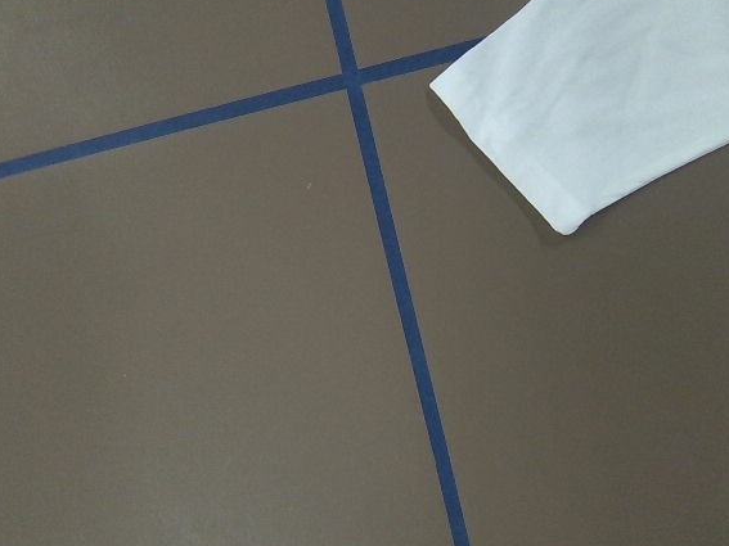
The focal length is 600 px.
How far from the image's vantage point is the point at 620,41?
362mm

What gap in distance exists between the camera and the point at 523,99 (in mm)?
369

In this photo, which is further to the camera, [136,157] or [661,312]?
[136,157]

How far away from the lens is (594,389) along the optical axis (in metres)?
0.375

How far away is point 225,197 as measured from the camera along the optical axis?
390mm

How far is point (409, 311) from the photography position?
0.383m

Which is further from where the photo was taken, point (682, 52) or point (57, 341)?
point (57, 341)

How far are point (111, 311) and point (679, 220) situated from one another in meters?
0.369

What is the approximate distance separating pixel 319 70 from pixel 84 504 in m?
0.329

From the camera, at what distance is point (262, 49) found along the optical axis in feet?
1.256

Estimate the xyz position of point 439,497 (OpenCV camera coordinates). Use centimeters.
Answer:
(4.8, 14.6, 38.7)

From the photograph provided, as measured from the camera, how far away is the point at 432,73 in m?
0.374

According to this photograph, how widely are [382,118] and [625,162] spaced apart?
154 mm

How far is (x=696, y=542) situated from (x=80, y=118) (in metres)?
0.483

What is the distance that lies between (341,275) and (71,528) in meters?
0.253

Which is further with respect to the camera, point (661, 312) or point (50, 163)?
point (50, 163)

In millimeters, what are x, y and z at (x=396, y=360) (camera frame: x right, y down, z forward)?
(21, 56, 385)

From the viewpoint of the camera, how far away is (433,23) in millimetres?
372

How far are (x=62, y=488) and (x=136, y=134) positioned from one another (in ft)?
0.800

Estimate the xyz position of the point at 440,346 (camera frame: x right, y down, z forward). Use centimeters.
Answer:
(4.9, 4.7, 38.3)

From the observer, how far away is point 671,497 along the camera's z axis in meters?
0.374
